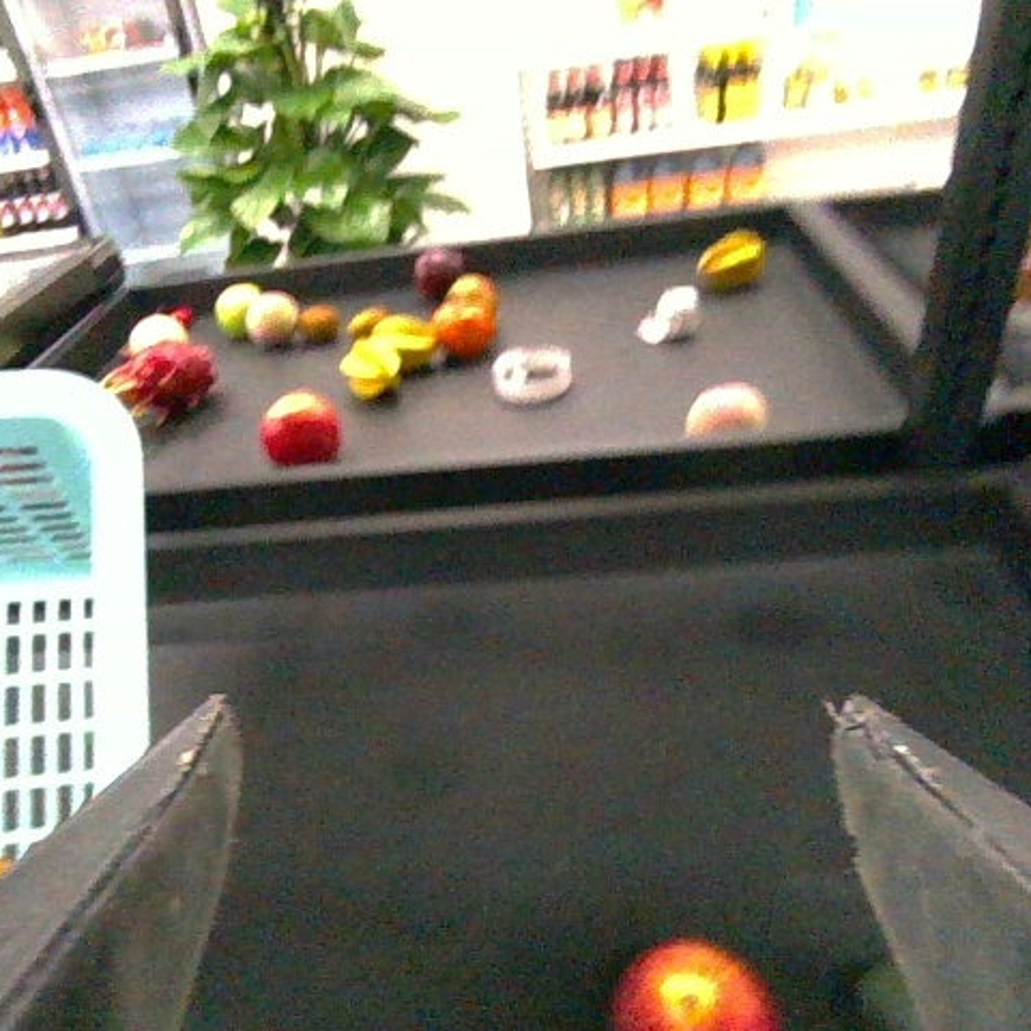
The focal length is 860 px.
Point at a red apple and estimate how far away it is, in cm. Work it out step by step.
Position in the image: (690, 995)
Endpoints: (617, 984), (763, 984)
Size in the image = 763 - 617 = 146 px
True size ≈ 7.4 cm
Depth = focal length * true size / size in the image = 860 * 7.4 / 146 = 43.6 cm
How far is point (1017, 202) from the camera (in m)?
0.61
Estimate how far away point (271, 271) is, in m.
1.50
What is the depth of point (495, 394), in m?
1.12
